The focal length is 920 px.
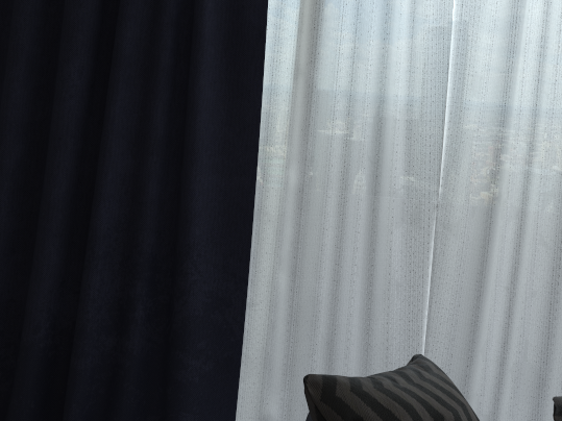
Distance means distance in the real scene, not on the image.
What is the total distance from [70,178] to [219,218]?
0.52m

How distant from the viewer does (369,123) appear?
306cm

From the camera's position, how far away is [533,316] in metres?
3.02

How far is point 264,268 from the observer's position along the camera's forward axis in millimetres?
3115

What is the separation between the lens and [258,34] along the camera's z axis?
302 cm

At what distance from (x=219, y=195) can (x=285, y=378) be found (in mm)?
644

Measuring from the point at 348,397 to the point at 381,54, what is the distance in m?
1.36

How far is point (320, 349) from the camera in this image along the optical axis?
3.10 metres

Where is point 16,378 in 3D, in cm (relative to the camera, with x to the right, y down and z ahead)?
(-88, 56, 309)

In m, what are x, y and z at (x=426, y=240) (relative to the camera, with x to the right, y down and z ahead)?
(0.48, 0.10, 3.04)

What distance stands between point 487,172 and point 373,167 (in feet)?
1.20

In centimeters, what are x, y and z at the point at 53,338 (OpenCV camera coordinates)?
(-77, 43, 313)

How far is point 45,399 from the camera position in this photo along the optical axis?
3.14 metres

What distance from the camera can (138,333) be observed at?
3.08 m

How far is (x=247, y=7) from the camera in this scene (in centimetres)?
302

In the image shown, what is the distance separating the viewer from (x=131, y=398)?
309 centimetres

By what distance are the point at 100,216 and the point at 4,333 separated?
0.55m

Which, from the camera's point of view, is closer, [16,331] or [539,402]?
[539,402]

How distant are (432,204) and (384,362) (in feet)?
1.78
